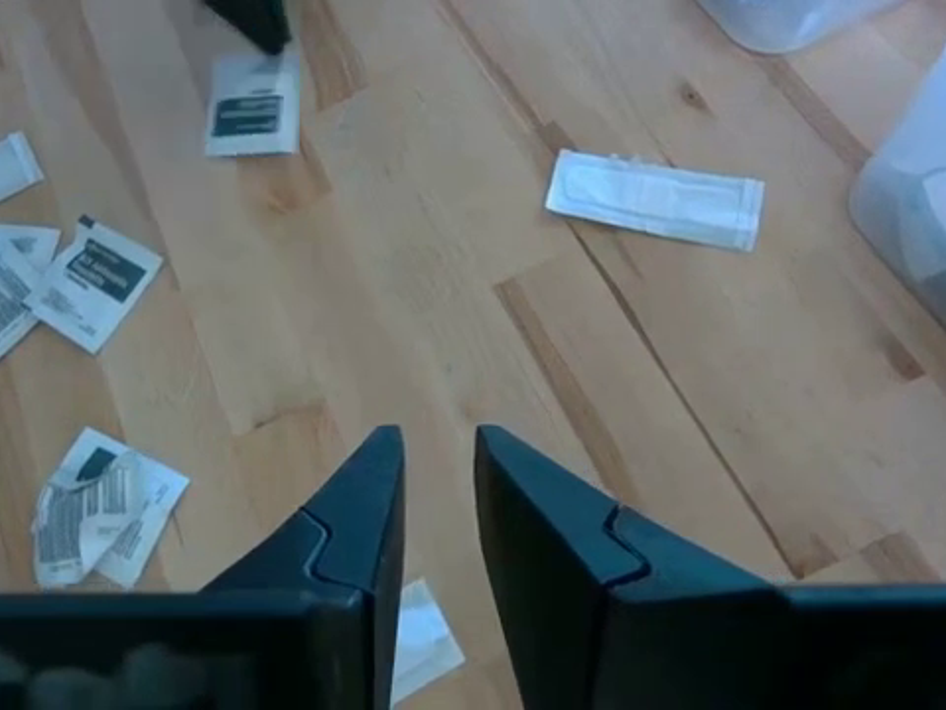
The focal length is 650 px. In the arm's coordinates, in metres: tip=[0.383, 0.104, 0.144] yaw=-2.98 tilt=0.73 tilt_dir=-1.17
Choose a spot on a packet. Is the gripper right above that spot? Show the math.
Packet: pixel (424, 636)
Spot straight below the gripper: (499, 529)
Error right in the picture ~ -0.030 m
Error up in the picture ~ -0.039 m
Picture right, in the arm's axes = (cos(yaw), sin(yaw)) = (cos(-2.98), sin(-2.98)) = (-0.987, -0.161)
Picture up, in the arm's axes = (-sin(yaw), cos(yaw)) = (0.161, -0.987)
Move = error right * picture right + error up * picture up = -0.030 * (-0.987, -0.161) + (-0.039) * (0.161, -0.987) = (0.023, 0.043) m
Target = tip + move = (0.383, 0.104) + (0.023, 0.043) = (0.406, 0.147) m
Length of the move = sqrt(0.023**2 + 0.043**2) = 0.049 m
Lined up (within 0.02 m)? 0.049 >= 0.02, so no
